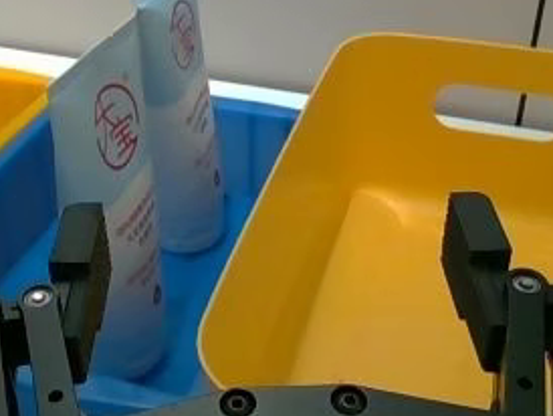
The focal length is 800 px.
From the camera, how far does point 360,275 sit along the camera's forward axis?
0.45 meters

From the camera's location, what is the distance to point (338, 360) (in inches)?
15.70

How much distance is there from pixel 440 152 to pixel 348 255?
0.08 meters

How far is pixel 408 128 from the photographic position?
1.558 feet

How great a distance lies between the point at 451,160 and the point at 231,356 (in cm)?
23.4

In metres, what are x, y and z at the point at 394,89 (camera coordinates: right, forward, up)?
(0.069, 0.467, 0.070)

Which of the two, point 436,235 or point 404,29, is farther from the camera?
point 404,29

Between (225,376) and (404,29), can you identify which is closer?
(225,376)

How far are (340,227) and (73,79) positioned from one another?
0.729 ft

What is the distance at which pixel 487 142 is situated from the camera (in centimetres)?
45.5

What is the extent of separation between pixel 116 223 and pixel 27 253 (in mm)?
149

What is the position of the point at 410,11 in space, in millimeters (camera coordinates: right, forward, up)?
(99, 581, 146)

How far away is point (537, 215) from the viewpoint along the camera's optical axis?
46.2 cm

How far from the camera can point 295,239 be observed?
15.63 inches

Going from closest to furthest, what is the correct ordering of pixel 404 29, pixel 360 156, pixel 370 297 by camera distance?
pixel 370 297
pixel 360 156
pixel 404 29

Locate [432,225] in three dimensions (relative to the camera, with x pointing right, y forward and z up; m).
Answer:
(0.093, 0.479, -0.009)

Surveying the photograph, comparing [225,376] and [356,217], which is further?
[356,217]

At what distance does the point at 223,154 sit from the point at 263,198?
169mm

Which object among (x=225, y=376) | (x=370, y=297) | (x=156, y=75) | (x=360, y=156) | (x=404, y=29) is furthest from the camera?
(x=404, y=29)

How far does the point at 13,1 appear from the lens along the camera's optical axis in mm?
663

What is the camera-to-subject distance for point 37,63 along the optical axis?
2.203 ft

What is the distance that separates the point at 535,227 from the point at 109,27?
15.12 inches

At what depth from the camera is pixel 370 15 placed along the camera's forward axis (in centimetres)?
59.2
